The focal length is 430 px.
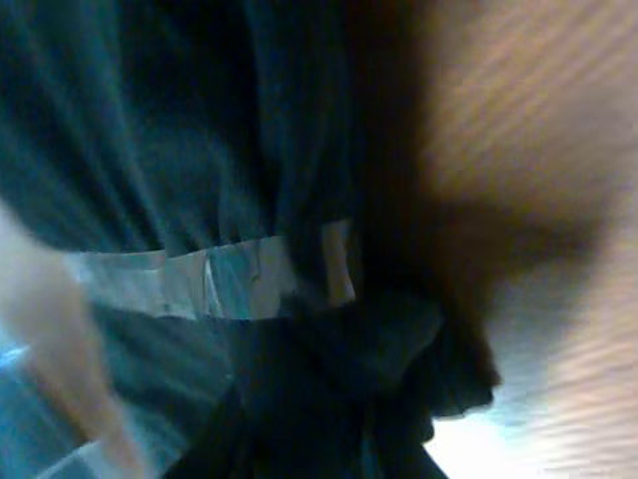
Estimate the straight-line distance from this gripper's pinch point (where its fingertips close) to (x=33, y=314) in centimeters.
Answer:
28.2

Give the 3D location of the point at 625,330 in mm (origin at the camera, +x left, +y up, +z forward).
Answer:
(-50, -15, 74)

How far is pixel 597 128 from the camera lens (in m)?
0.063

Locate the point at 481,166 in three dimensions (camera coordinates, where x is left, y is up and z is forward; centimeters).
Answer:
(-2.7, 1.2, 7.5)

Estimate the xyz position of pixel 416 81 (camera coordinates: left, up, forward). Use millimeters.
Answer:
(-17, 27, 75)

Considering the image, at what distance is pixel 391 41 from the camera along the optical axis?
7.5cm

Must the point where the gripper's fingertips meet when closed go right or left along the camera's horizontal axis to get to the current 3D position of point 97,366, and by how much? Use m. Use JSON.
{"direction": "left", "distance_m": 0.129}

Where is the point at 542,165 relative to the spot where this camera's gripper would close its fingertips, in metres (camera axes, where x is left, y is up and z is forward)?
(-0.042, 0.046, -0.025)

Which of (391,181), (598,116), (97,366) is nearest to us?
(598,116)

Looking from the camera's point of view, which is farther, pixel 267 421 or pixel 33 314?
pixel 33 314

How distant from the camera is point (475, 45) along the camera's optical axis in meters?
0.067

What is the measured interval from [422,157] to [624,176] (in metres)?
0.030

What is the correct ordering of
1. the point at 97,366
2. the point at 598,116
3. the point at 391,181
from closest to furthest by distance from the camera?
the point at 598,116, the point at 391,181, the point at 97,366

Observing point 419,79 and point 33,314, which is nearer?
point 419,79

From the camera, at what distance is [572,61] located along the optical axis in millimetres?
61

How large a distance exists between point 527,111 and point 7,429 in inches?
17.09

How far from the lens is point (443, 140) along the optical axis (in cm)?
7.7

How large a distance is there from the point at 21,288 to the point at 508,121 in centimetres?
32.2

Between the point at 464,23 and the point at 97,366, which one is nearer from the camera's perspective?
the point at 464,23

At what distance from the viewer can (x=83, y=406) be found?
32.3 cm

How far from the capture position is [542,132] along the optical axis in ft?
0.220

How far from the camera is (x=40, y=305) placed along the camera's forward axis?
0.273m

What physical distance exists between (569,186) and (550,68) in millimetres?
18

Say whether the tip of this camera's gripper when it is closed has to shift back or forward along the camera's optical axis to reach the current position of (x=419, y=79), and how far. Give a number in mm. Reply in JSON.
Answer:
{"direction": "back", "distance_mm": 20}

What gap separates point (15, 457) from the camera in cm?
33.3
